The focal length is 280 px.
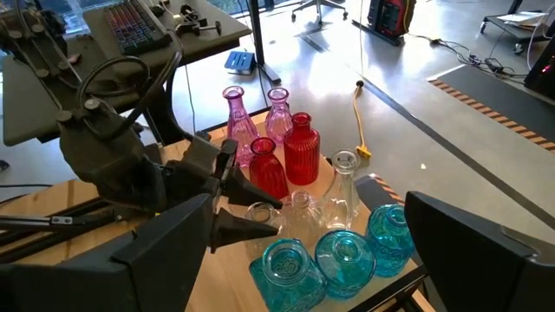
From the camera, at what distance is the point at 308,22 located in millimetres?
3462

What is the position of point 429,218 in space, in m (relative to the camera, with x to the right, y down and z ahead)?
(0.047, 0.020, 0.090)

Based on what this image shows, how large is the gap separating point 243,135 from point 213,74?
236.8 cm

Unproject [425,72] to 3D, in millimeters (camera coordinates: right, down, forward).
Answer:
(1291, -763, 2540)

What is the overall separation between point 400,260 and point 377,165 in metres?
1.556

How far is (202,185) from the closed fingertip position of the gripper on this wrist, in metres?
0.224

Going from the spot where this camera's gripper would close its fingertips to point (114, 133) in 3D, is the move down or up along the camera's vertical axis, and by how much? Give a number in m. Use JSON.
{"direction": "up", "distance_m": 0.039}

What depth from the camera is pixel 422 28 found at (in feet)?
10.376

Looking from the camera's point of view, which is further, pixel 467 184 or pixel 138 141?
pixel 467 184

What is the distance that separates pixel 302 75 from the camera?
8.600ft

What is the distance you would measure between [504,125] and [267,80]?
1.874 metres

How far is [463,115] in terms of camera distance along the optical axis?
2.105 meters

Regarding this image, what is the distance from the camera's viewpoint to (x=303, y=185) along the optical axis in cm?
48.8

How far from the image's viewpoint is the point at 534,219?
4.899ft

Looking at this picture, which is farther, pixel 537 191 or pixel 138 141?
pixel 537 191

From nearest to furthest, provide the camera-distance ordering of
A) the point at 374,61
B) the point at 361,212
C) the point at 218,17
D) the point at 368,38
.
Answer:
the point at 361,212 < the point at 218,17 < the point at 374,61 < the point at 368,38

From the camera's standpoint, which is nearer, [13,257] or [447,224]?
[447,224]

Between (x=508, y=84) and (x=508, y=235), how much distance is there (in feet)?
9.773

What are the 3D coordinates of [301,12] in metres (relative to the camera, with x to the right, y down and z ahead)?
(0.242, -1.879, 3.663)

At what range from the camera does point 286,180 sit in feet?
1.528

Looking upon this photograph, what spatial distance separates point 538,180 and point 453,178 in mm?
477

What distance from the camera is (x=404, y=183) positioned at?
1715mm

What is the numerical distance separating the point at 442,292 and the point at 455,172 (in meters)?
1.954

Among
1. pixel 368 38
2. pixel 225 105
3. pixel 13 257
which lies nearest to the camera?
pixel 13 257

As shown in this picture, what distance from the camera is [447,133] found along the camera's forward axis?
1.986 metres

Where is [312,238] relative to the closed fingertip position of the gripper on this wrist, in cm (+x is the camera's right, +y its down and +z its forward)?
(3.4, 10.4, 31.0)

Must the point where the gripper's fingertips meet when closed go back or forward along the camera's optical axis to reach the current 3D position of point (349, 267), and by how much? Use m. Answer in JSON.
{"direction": "forward", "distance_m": 0.197}
